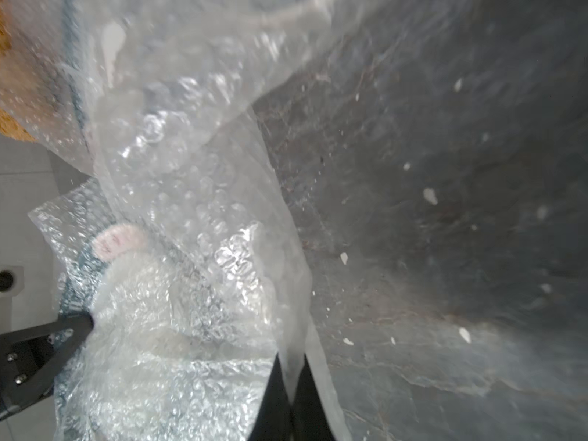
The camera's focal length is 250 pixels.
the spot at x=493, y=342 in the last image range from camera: 0.095 m
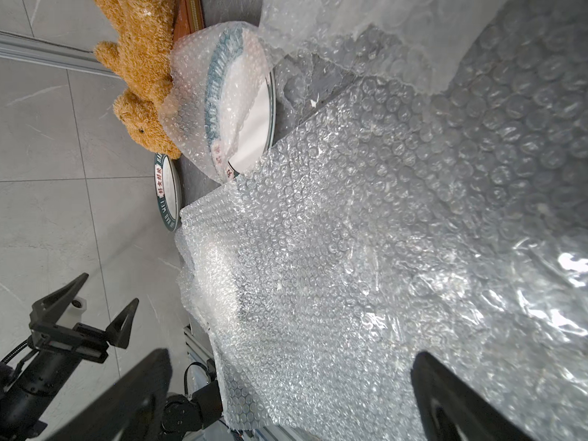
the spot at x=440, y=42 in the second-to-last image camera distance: 0.087 m
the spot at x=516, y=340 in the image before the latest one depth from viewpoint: 0.090 m
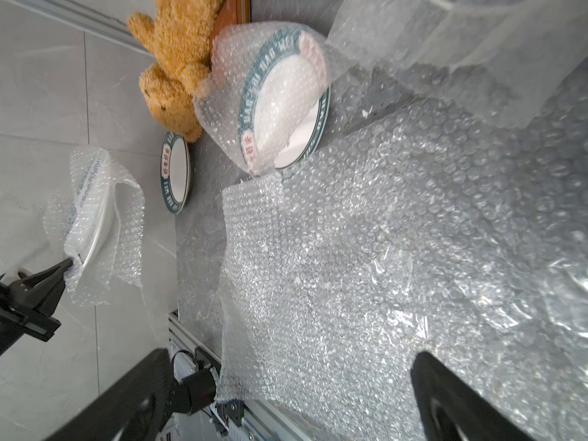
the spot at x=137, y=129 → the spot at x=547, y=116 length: 0.832 m
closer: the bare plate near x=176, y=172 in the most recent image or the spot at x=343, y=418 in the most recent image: the spot at x=343, y=418 in the most recent image
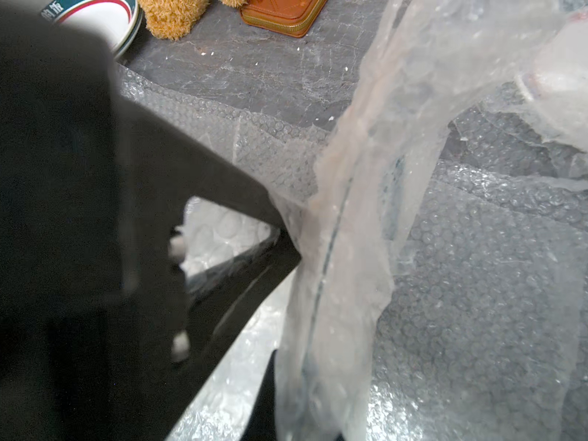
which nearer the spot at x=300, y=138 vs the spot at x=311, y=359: the spot at x=311, y=359
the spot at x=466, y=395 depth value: 0.183 m
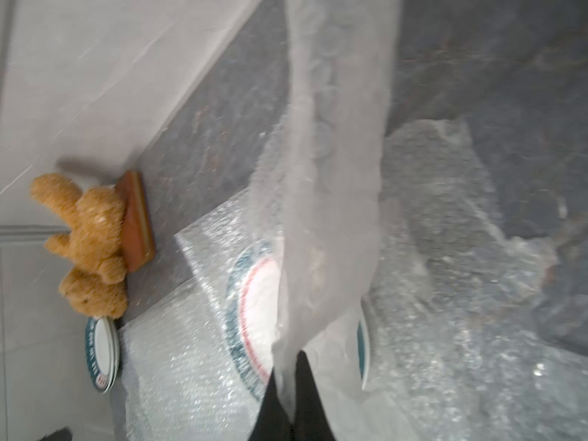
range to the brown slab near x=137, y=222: 0.508 m
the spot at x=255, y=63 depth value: 0.365 m
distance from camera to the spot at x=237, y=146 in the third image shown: 0.384 m
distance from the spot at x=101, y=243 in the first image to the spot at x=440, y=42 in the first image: 0.281 m
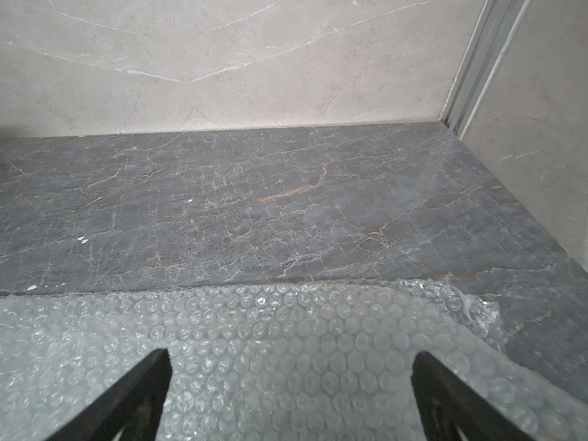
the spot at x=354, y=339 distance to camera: 0.178 m
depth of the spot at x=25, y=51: 0.363 m
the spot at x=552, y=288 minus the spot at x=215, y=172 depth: -0.118 m
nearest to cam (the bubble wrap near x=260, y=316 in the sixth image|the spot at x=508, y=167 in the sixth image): the bubble wrap near x=260, y=316 in the sixth image
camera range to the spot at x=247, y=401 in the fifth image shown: 0.348 m
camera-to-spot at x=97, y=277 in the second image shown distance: 0.654 m
